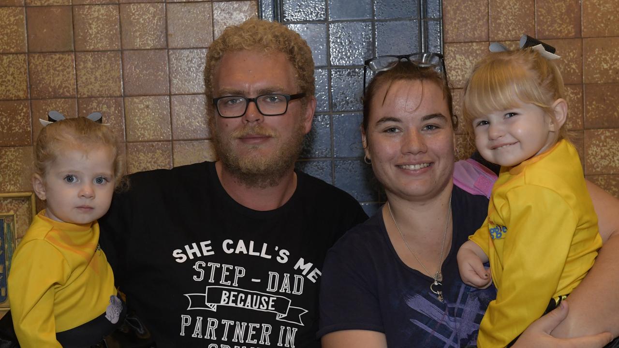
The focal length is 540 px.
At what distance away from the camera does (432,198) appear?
1793 mm

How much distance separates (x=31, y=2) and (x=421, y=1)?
188cm

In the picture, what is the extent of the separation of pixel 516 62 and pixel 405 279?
722 millimetres

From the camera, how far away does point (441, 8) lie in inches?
103

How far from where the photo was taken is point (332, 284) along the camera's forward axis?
5.60ft

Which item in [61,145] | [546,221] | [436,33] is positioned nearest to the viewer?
[546,221]

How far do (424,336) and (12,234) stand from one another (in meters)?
2.09

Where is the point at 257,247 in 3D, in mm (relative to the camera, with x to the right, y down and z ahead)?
(-187, 261, 1939)

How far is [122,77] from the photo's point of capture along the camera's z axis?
2662 millimetres

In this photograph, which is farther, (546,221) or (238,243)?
(238,243)

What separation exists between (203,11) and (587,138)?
77.9 inches

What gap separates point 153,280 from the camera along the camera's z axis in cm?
194

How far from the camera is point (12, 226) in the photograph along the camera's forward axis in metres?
2.68

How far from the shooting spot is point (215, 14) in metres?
2.65

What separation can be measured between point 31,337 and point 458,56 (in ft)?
7.05

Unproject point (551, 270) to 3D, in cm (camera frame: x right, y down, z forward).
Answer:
(61, 24, 138)

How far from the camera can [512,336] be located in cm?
146

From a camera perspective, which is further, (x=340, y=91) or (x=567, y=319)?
(x=340, y=91)

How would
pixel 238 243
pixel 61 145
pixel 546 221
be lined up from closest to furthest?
pixel 546 221 < pixel 61 145 < pixel 238 243

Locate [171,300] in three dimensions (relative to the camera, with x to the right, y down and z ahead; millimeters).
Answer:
(-481, 441, 1898)

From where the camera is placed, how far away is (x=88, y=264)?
173 centimetres

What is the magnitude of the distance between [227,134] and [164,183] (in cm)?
31

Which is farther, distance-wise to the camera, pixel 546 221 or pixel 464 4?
pixel 464 4
